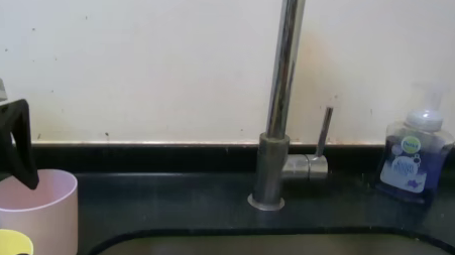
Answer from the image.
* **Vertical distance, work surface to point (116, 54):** 17.1 cm
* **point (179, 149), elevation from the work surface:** 3.9 cm
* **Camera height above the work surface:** 24.5 cm
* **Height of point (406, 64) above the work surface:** 16.3 cm
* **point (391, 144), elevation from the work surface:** 6.6 cm
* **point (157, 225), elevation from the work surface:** 0.0 cm
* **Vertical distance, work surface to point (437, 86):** 13.2 cm
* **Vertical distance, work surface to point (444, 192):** 0.0 cm
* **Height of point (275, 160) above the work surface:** 6.7 cm
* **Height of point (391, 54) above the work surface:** 17.6 cm
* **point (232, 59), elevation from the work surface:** 16.6 cm
